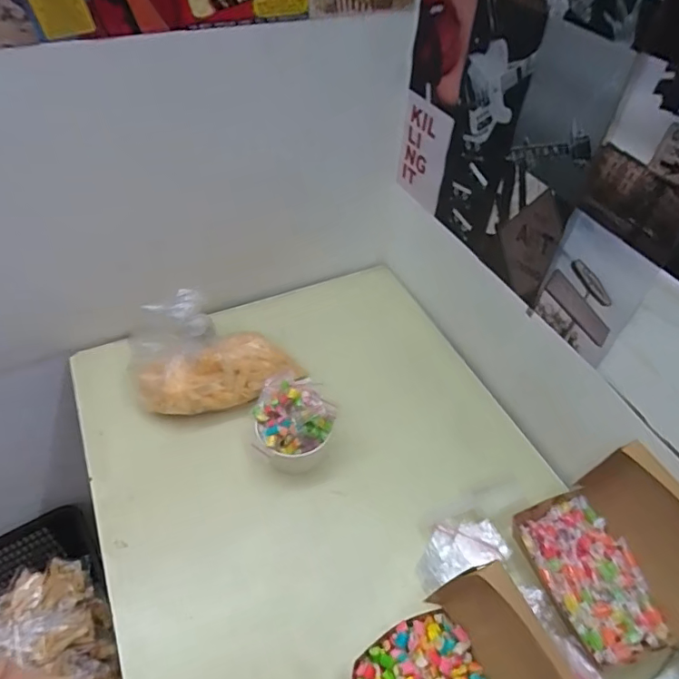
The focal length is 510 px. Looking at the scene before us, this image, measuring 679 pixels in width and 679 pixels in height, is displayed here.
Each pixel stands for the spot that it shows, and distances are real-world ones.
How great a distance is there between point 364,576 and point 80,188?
637mm

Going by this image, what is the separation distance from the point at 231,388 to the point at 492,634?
44.7cm

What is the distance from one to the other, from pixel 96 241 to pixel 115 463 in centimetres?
33.0

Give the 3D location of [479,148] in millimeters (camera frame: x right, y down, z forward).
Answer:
(183, -250, 662)

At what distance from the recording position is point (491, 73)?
603 millimetres

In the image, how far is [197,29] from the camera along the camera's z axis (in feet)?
1.94

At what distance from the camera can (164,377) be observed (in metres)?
0.73

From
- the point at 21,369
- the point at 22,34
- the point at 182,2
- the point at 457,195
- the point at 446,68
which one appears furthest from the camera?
the point at 21,369

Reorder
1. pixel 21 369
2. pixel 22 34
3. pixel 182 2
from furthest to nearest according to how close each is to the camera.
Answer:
pixel 21 369, pixel 182 2, pixel 22 34

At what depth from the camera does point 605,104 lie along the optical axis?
0.49 m

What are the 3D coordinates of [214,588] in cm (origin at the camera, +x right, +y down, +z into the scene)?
(-15.1, 30.0, 60.9)

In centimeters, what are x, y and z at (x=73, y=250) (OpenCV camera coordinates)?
(-39.6, -13.3, 75.3)

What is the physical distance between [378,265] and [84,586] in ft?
2.96

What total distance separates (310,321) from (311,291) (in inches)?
2.64

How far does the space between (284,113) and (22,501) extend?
91.4 cm

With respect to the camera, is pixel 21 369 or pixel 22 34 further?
pixel 21 369

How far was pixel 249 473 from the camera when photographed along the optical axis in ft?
2.32

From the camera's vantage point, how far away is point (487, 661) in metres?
0.53

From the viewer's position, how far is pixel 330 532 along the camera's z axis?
655 millimetres

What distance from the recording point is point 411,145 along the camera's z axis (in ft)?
2.61

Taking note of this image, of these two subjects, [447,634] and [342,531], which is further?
[342,531]

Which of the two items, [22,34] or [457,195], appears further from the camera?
[457,195]

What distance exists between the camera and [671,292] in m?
0.49
